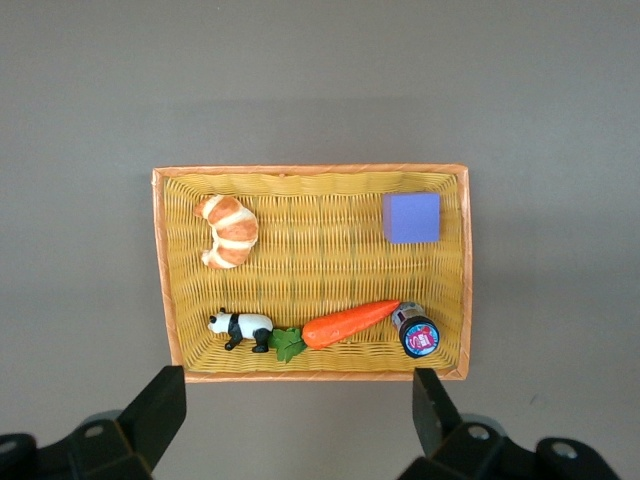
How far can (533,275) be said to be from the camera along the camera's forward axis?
56.4 centimetres

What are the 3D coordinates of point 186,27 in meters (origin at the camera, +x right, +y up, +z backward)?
(-0.184, 0.291, -0.517)

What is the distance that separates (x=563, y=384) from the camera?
0.587 m

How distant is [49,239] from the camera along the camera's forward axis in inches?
21.75

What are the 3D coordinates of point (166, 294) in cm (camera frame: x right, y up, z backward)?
(-20.2, -6.5, -49.9)

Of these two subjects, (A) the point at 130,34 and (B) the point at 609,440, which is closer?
(A) the point at 130,34

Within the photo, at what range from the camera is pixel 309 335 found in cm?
53.0

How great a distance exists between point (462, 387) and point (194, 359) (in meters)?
0.398

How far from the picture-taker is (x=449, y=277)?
523 millimetres

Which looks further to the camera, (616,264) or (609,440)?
(609,440)

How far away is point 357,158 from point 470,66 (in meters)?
0.197

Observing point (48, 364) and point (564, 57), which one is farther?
point (48, 364)

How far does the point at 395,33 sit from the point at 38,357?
27.40 inches

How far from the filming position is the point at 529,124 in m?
0.536

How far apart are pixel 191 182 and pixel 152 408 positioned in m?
0.421

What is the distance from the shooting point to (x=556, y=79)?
52.8 cm

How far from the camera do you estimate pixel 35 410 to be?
0.587 m

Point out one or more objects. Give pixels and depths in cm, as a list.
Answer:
- orange-yellow tray (320,251): 55.2 cm
